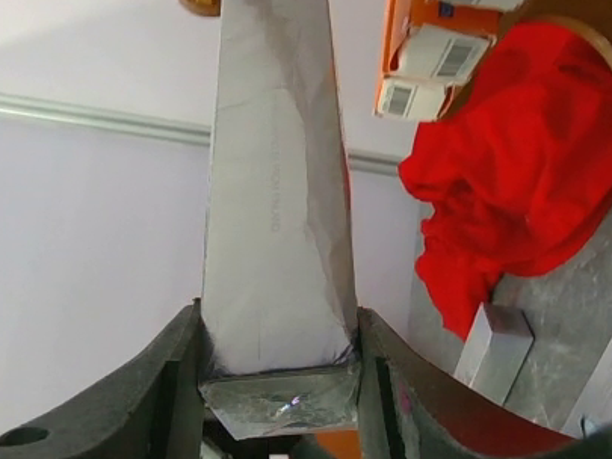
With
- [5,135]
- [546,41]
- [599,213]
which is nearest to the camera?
[599,213]

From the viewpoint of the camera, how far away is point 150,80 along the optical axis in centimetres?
86.7

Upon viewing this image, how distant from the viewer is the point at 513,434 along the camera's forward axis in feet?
0.229

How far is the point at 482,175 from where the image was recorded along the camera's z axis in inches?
20.46

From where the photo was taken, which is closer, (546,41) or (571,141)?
(571,141)

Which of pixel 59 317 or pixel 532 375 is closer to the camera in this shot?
pixel 532 375

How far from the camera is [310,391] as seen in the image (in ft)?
0.438

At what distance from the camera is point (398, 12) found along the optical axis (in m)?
0.245

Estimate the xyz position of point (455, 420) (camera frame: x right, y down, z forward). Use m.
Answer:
(0.019, 0.025, 0.077)

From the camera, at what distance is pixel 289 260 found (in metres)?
0.139

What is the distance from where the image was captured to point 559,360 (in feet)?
1.492

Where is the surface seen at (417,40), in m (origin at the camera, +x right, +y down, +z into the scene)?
(0.042, -0.071, 0.223)

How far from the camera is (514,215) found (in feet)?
1.717

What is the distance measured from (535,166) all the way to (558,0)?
5.81 inches

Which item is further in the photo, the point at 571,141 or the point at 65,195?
the point at 65,195

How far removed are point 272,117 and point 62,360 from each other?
0.909 metres

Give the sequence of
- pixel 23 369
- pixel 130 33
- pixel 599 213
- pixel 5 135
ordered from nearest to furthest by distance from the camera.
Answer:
pixel 599 213 → pixel 130 33 → pixel 23 369 → pixel 5 135

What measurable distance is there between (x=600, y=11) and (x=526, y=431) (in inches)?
13.65

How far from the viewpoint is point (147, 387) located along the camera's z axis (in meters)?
0.091

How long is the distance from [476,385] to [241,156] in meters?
0.436

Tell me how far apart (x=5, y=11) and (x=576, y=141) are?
2.194ft

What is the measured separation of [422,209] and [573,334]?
0.534 metres

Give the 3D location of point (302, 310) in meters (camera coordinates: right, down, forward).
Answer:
(-0.001, 0.018, 0.132)
